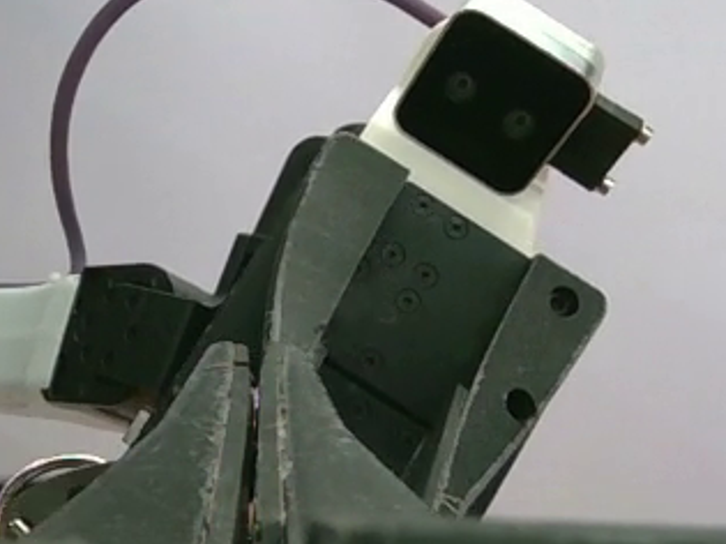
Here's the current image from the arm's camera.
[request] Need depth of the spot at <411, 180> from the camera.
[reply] Approx. 26.8 cm.
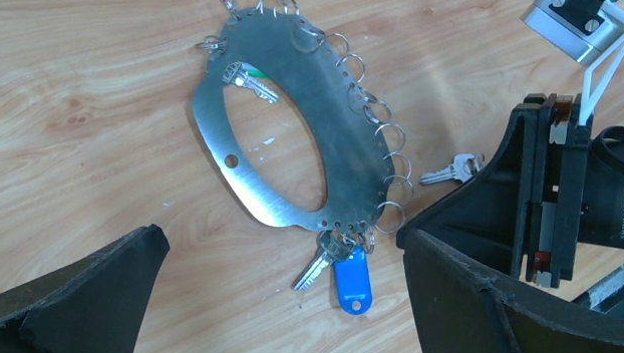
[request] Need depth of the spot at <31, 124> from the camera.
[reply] Approx. 24.9 cm.
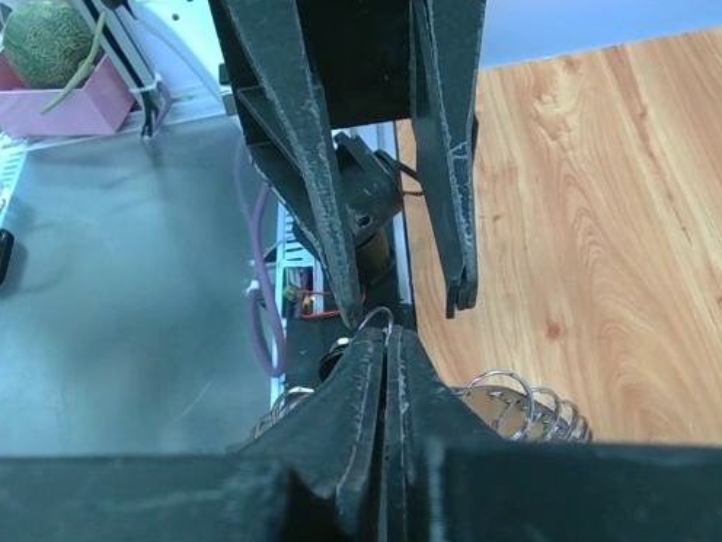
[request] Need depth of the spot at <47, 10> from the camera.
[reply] Approx. 73.8 cm.
